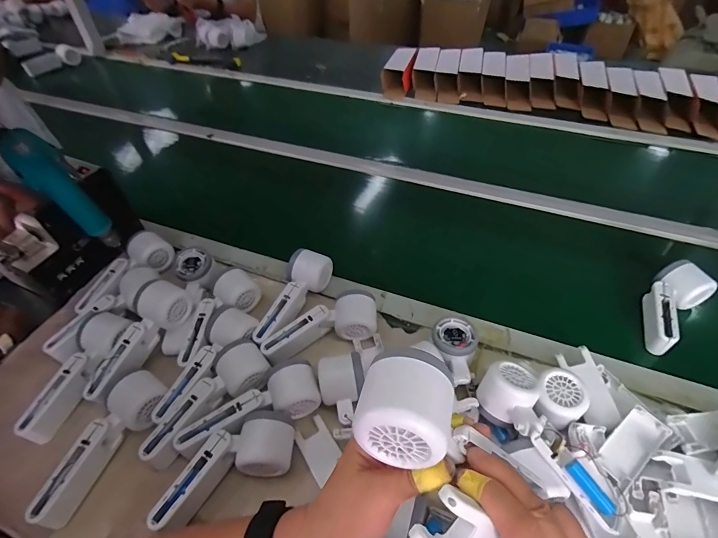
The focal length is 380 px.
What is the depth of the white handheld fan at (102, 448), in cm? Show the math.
Edges: (153, 376), (45, 527)
True span ≈ 21.3 cm
Apparent span = √((153 − 45)² + (527 − 376)²) = 186 px
Depth = focal length × true span ÷ apparent span = 380 × 21.3 ÷ 186 = 43.5 cm
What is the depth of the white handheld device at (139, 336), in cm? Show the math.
Edges: (150, 269), (104, 403)
True span ≈ 19.0 cm
Apparent span = √((150 − 104)² + (403 − 269)²) = 142 px
Depth = focal length × true span ÷ apparent span = 380 × 19.0 ÷ 142 = 50.8 cm
